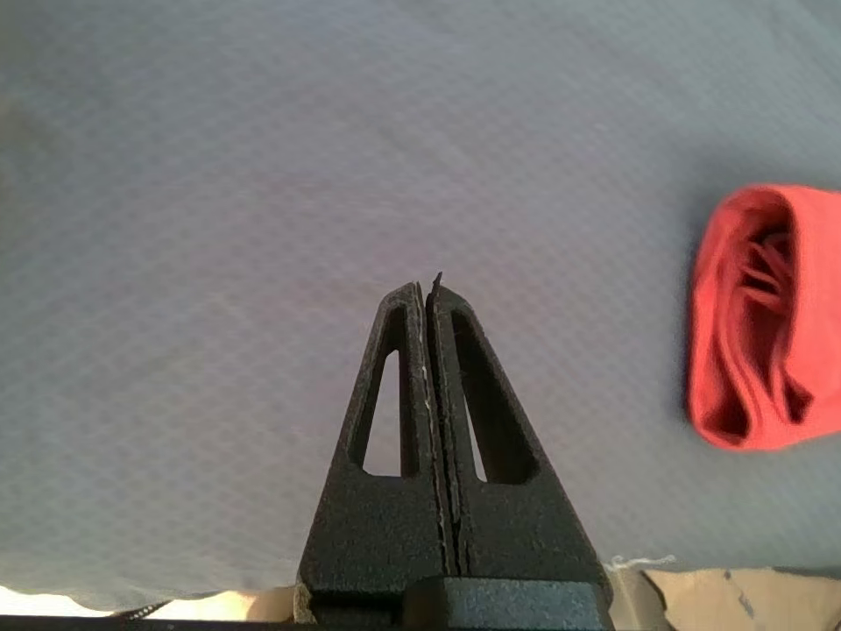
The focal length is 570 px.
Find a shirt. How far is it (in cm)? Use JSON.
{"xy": [801, 316], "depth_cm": 24.9}
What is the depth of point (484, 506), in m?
0.08
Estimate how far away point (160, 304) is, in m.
0.21
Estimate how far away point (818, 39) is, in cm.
32.6
